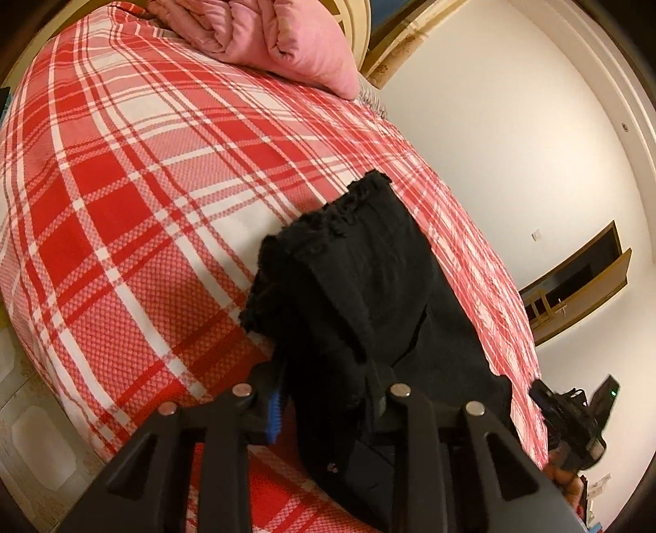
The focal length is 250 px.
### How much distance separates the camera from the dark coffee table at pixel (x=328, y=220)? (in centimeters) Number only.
Not in frame.

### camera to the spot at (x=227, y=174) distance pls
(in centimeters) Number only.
15.0

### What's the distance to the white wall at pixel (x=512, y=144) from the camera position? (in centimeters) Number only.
137.5

